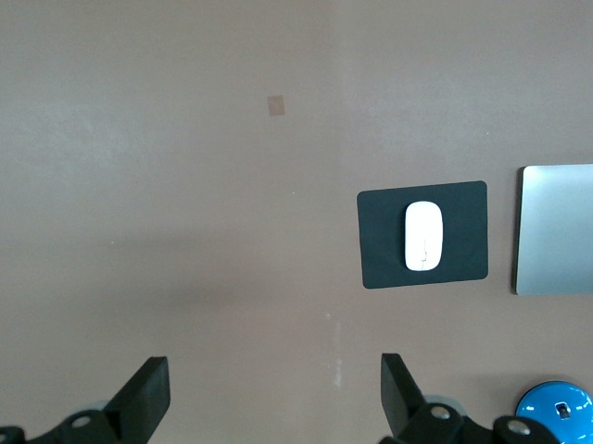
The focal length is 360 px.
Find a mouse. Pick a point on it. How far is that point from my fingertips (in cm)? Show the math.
Where the fingertips would meet: pixel (276, 361), depth ≈ 16.4 cm
Mouse: pixel (422, 213), depth ≈ 55.9 cm
Ahead = object depth - fingertip depth = 55.9 - 16.4 = 39.5 cm
Right of the fingertips ≈ 20.3 cm
Down from the fingertips ≈ -8.2 cm
Distance = √(ahead² + right² + down²) = √(39.5² + 20.3² + (-8.2)²) = 45.2 cm
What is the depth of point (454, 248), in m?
0.58
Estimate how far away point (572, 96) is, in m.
0.54
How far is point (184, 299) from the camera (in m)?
0.60
